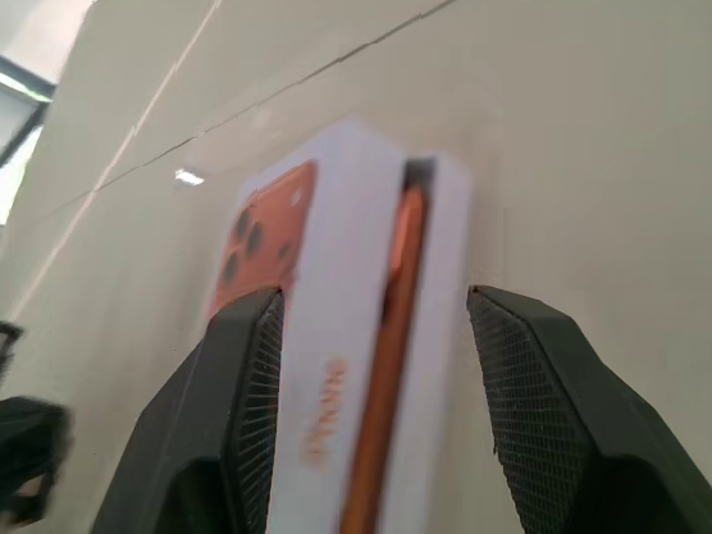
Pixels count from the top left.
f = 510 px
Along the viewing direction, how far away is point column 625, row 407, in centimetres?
6.3 centimetres.
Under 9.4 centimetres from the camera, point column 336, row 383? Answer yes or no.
No.
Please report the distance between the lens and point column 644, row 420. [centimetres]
6.3 centimetres.
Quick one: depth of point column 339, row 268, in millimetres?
149 millimetres.
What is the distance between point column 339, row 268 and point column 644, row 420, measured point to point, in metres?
0.097 metres.
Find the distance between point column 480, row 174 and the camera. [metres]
0.177 metres.
